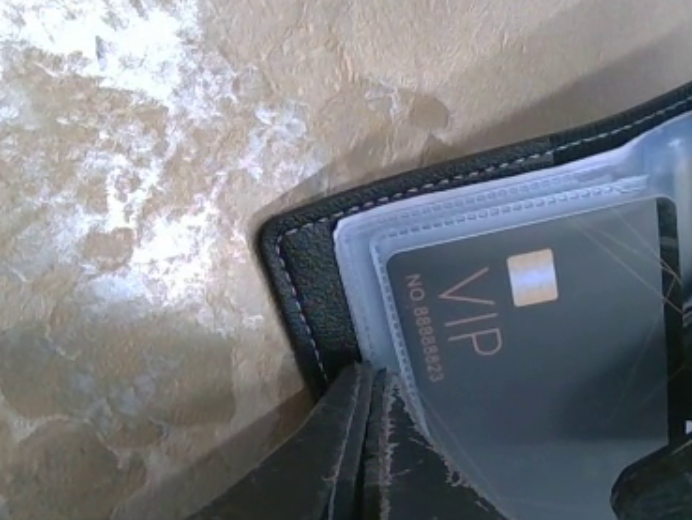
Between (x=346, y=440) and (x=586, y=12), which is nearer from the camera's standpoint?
(x=346, y=440)

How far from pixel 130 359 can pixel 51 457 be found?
19 mm

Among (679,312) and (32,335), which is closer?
(32,335)

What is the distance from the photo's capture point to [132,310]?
0.125 meters

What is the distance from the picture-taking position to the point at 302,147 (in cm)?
13.8

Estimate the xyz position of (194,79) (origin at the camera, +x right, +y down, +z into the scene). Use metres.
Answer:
(-0.025, -0.030, 0.125)

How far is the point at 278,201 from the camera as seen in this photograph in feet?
0.451

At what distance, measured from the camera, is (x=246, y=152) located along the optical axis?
0.132 m

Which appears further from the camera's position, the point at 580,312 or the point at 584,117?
the point at 584,117

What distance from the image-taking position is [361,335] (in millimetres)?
141

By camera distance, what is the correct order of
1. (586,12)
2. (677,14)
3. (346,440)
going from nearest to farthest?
1. (346,440)
2. (586,12)
3. (677,14)

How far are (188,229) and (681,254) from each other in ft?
0.308

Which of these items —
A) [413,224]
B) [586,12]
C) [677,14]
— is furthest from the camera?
[677,14]

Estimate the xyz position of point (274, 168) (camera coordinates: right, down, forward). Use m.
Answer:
(-0.013, -0.017, 0.136)

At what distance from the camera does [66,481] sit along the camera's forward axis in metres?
0.123

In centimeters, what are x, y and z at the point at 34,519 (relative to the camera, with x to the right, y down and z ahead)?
(-5.0, 4.2, 12.1)

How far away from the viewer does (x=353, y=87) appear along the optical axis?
0.143 meters

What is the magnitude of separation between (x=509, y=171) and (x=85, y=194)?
0.074m

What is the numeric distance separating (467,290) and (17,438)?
0.264 feet

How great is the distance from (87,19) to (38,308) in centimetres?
4.5

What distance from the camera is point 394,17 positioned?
0.146 m

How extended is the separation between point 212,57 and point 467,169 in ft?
0.164

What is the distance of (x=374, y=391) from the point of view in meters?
0.131
